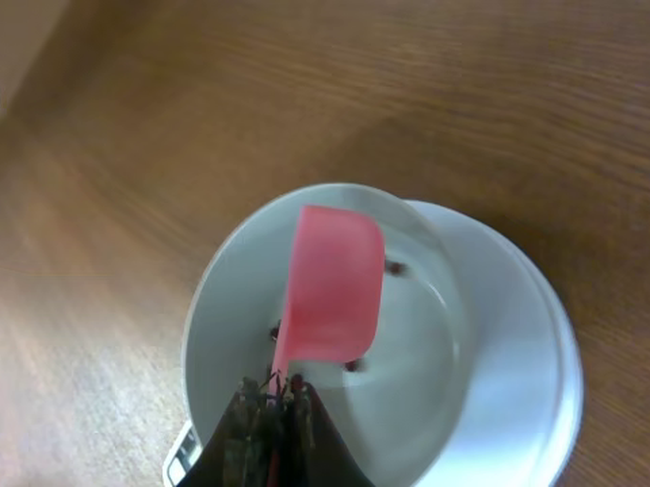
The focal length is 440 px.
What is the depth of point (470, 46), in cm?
26.1
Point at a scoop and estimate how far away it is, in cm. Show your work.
Location: (329, 290)
Opposite edges: (322, 360), (347, 212)
Size in the image = sqrt((347 - 322)^2 + (360 - 212)^2) = 150 px
Physical size: about 3.9 cm
Depth = focal length * physical size / size in the image = 440 * 3.9 / 150 = 11.4 cm
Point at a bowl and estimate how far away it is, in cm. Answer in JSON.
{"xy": [417, 365], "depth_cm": 17.5}
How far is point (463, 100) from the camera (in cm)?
25.1
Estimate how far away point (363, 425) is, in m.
0.178
